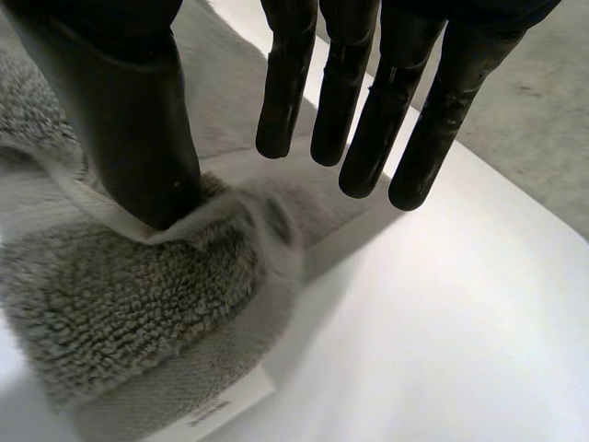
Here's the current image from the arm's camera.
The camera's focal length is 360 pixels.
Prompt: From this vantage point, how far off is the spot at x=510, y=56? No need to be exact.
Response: About 49 cm.

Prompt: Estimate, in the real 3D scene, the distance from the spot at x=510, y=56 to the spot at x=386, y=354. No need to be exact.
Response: About 48 cm.

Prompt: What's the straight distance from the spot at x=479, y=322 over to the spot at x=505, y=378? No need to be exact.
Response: About 4 cm.

